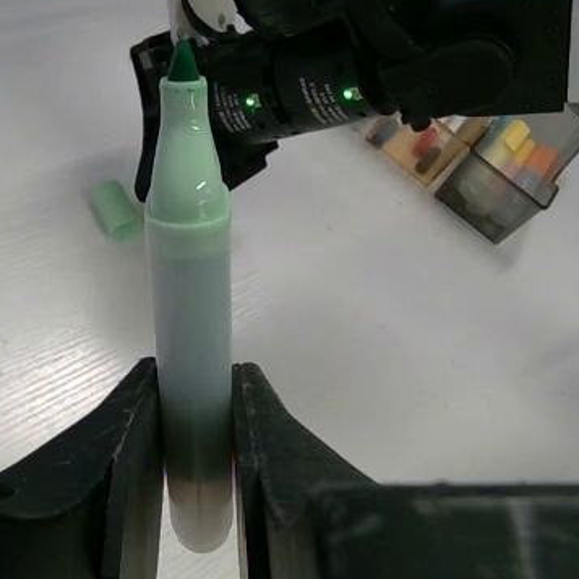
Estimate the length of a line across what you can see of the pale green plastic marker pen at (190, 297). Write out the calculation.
Physical size ≈ 1.3 cm
Edge pixels: (153, 297), (231, 297)
Apparent size = 231 − 153 = 78 px
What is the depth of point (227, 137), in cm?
36.7
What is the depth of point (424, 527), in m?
0.033
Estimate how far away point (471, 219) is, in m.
0.566
